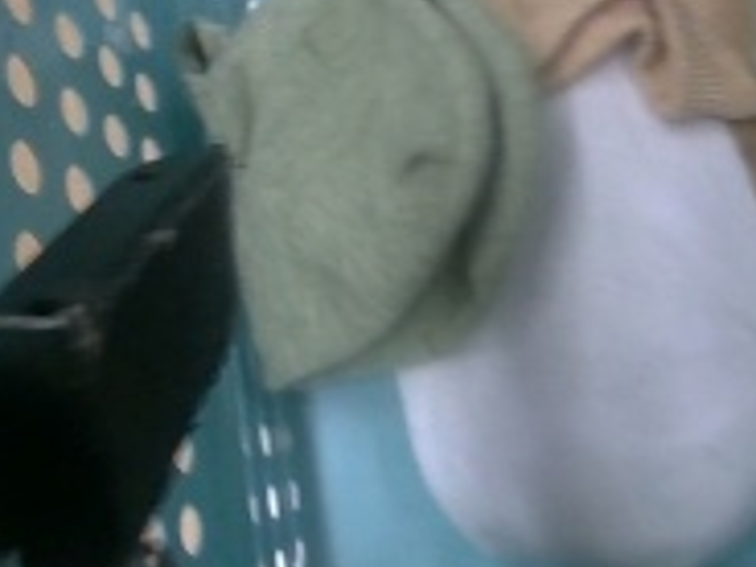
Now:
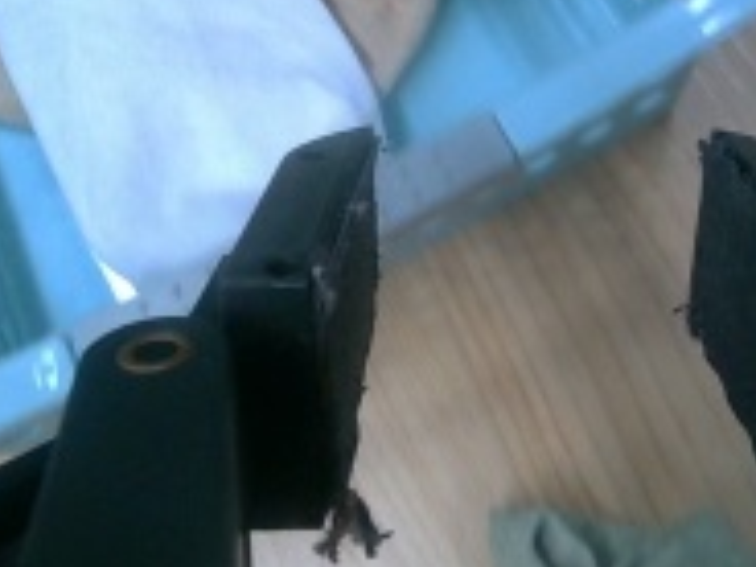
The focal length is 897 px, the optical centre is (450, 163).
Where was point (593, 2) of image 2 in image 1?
out of view
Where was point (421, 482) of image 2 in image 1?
out of view
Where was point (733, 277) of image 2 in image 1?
on the gripper
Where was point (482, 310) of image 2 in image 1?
out of view
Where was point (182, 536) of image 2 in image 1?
on the gripper
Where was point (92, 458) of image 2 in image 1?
on the gripper
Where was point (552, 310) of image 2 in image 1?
out of view
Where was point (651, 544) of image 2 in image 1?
out of view
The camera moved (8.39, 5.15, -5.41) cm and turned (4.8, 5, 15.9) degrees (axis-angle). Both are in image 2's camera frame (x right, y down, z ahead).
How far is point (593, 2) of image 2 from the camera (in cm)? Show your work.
Same point in image 1: out of view, so can't triangulate
Depth: about 24.5 cm
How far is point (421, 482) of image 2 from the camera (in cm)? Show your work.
Same point in image 1: out of view, so can't triangulate
Depth: about 21.1 cm
